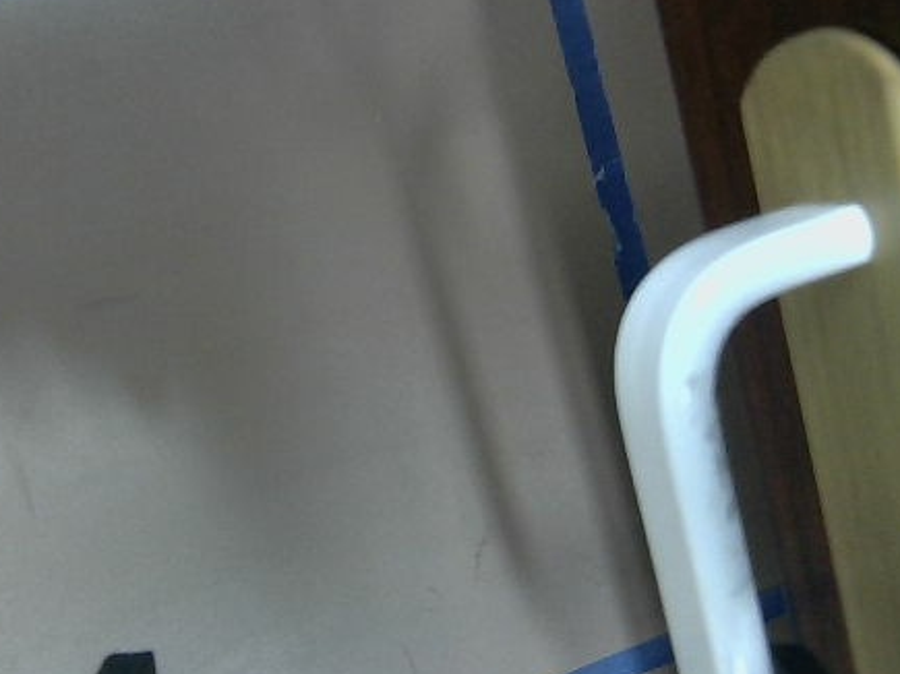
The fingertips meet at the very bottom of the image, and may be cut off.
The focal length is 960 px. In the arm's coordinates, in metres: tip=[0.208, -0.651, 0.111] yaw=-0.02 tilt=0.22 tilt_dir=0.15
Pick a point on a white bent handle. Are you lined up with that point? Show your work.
White bent handle: pixel (681, 315)
Spot straight below the gripper: (329, 498)
Gap right in the picture ≈ 0.035 m
Gap up in the picture ≈ 0.059 m
Picture right, in the arm's axes = (cos(yaw), sin(yaw)) = (cos(-0.02), sin(-0.02)) = (1.000, -0.020)
Picture up, in the arm's axes = (-sin(yaw), cos(yaw)) = (0.020, 1.000)
Move = gap right * picture right + gap up * picture up = 0.035 * (1.000, -0.020) + 0.059 * (0.020, 1.000) = (0.036, 0.058) m
Target = tip + move = (0.208, -0.651) + (0.036, 0.058) = (0.244, -0.593) m
Distance to move = sqrt(0.036^2 + 0.058^2) = 0.068 m
Lined up (within 0.02 m)? 0.068 >= 0.02, so no
